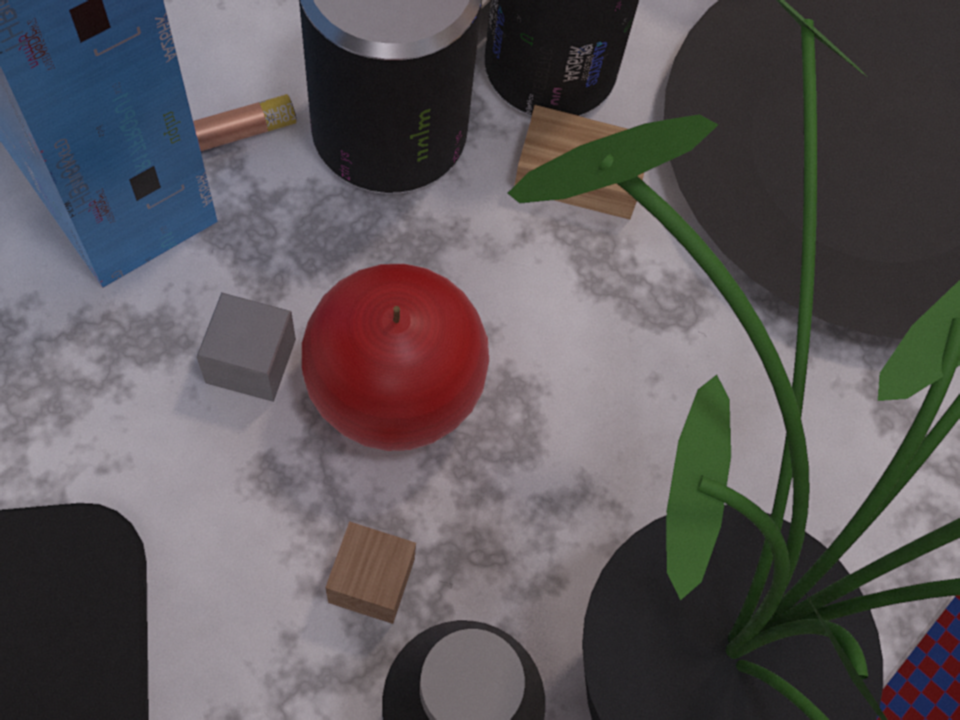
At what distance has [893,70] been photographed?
24.71 inches

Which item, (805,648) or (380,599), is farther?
(380,599)

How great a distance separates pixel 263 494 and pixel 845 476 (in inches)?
9.85

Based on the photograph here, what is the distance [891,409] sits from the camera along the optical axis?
559 millimetres

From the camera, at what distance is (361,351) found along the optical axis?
478 millimetres

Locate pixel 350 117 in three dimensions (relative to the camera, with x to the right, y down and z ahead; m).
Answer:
(-0.055, -0.102, 0.529)

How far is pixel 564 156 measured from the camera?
0.269 meters

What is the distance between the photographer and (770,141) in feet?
1.987

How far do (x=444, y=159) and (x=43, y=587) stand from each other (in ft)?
0.824

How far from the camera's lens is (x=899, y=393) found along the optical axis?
0.289m

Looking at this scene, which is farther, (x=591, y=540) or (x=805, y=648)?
(x=591, y=540)

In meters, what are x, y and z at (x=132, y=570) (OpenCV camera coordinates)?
(-0.138, 0.083, 0.497)

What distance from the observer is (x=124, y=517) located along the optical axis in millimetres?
507

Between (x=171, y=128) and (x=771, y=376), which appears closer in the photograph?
(x=771, y=376)

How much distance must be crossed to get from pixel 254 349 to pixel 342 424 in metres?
0.053

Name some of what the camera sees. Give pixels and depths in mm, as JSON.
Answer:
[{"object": "battery", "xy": [245, 122], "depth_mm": 578}, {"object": "block", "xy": [247, 346], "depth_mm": 515}]

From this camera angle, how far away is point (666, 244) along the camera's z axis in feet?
1.915

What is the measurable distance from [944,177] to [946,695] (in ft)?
2.841
